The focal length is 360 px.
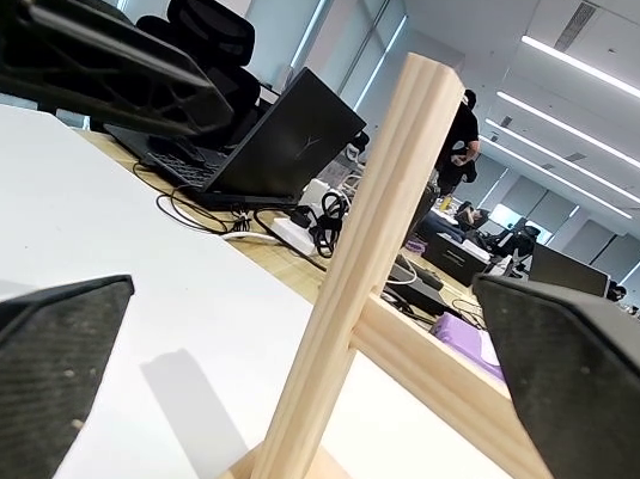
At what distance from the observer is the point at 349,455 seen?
0.872ft

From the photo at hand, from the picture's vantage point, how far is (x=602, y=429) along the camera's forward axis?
56 mm

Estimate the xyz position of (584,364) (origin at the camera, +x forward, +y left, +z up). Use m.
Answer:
(0.060, -0.043, -0.020)

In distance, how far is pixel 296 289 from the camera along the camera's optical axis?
0.49 m

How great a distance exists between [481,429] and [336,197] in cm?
51.7

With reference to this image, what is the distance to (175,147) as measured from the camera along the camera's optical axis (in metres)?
0.66

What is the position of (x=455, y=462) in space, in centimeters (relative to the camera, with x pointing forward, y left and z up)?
(32.3, -12.1, -20.2)

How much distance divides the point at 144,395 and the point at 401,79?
226mm

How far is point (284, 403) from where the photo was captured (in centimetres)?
16.9

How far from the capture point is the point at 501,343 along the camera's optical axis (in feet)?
0.27

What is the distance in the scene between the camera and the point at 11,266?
0.827ft

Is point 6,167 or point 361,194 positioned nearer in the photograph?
point 361,194

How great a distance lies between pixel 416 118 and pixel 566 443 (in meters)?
0.11

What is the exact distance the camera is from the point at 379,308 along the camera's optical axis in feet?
0.52

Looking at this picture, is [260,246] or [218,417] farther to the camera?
[260,246]

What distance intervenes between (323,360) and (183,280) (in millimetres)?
235

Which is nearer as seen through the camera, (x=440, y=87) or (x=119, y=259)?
(x=440, y=87)
